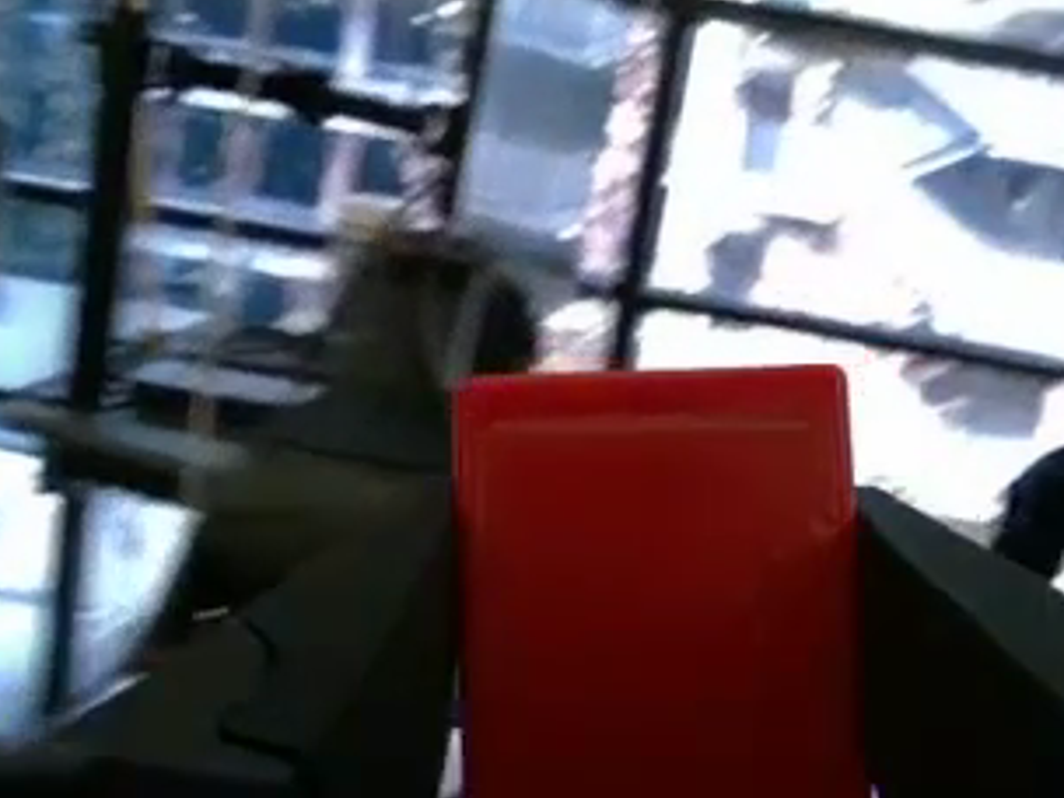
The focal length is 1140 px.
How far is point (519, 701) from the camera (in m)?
0.095
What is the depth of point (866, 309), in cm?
334.8
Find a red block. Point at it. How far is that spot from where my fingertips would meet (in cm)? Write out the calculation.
Where the fingertips would meet: pixel (644, 531), depth ≈ 11.0 cm
Red block: pixel (656, 491), depth ≈ 9.7 cm
Ahead = object depth - fingertip depth = 9.7 - 11.0 = -1.3 cm
Right of the fingertips ≈ 0.0 cm
Down from the fingertips ≈ -0.6 cm
Total distance = sqrt(ahead^2 + right^2 + down^2) = sqrt((-1.3)^2 + 0.0^2 + (-0.6)^2) = 1.4 cm
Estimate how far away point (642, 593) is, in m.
0.095
